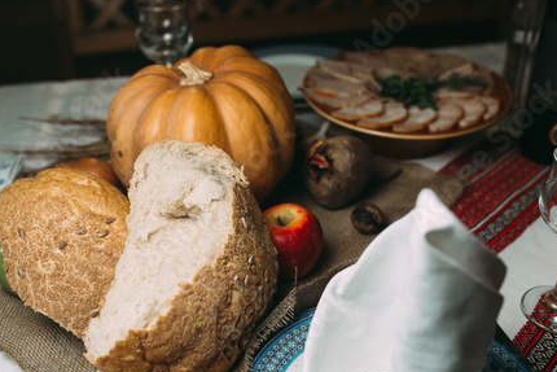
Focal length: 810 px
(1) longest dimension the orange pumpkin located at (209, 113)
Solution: 22.6 centimeters
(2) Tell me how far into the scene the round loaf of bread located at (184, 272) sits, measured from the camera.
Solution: 74.3 centimeters
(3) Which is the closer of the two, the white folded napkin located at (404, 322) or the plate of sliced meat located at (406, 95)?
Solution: the white folded napkin
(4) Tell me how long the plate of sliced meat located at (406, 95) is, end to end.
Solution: 29.5 centimeters
